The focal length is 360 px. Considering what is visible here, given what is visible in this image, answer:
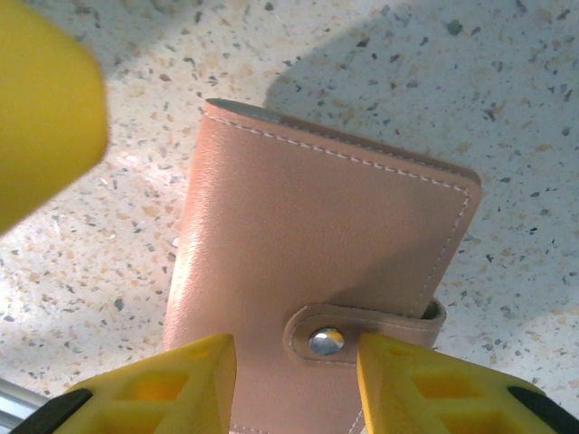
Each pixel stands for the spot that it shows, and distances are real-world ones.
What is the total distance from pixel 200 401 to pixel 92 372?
0.352 ft

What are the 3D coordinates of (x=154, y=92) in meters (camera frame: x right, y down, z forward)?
(-0.039, -0.037, 0.102)

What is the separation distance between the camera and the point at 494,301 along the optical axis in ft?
0.376

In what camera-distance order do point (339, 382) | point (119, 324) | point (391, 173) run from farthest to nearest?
point (119, 324) → point (339, 382) → point (391, 173)

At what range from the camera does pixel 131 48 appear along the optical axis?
0.098m

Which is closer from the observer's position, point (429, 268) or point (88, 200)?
point (429, 268)

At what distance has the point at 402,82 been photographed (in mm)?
95

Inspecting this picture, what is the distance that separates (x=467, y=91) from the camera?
9.4cm

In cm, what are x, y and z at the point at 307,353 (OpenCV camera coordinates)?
(0.5, 3.8, 10.1)

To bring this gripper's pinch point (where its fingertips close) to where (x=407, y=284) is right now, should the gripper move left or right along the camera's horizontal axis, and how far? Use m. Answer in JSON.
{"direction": "right", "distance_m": 0.030}

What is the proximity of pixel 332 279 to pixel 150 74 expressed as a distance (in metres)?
0.077

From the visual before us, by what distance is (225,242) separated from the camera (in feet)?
0.304

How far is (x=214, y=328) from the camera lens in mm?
104

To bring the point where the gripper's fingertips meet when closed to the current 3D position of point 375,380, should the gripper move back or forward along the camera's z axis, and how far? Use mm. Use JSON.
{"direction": "back", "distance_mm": 18}

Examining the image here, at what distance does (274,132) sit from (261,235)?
2.6cm

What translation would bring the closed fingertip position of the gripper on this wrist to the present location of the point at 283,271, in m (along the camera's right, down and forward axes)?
(-0.003, -0.021, 0.001)

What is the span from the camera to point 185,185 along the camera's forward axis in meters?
0.111

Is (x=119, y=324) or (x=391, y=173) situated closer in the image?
(x=391, y=173)

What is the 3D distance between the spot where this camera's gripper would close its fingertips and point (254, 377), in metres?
0.025

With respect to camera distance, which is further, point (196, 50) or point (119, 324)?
point (119, 324)

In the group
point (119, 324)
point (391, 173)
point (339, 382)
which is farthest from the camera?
point (119, 324)

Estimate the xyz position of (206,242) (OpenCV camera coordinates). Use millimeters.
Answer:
(-22, 6, 94)

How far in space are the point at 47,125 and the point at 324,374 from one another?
10.5 cm

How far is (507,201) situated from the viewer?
0.338 feet

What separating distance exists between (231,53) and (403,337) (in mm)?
92

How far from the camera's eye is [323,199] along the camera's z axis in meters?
0.087

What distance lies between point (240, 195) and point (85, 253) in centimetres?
7.1
